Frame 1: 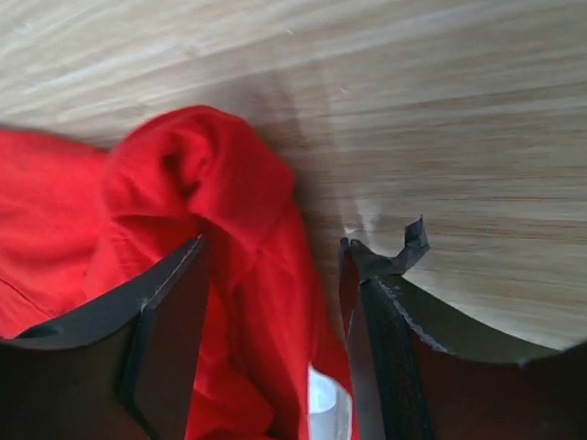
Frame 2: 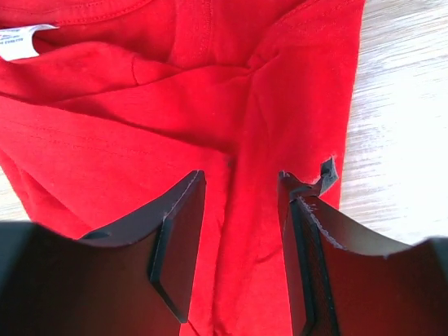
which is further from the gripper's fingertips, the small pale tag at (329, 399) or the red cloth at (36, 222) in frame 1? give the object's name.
red cloth
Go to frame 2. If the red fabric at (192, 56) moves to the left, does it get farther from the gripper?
yes
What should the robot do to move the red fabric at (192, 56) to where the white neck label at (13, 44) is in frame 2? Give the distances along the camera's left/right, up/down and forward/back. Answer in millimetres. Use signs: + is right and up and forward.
-96, +8, +2
